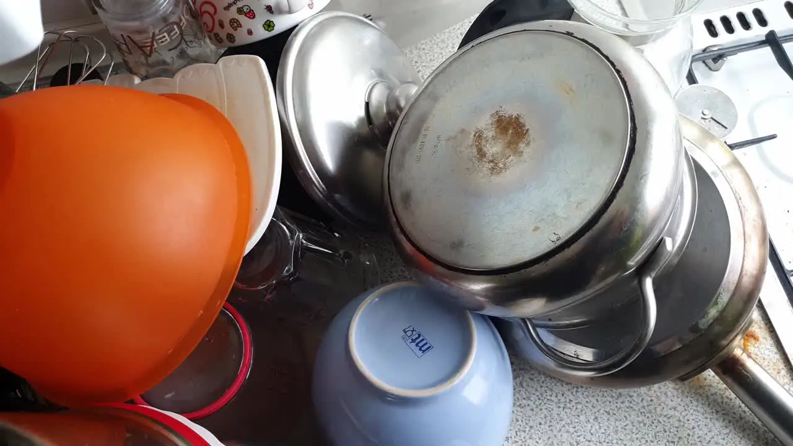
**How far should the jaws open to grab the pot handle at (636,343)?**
approx. 9.2 cm

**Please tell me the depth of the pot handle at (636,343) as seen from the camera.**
approx. 38.6 cm

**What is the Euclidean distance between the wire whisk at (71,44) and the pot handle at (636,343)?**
approx. 45.5 cm

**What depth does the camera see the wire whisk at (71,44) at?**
approx. 51.4 cm

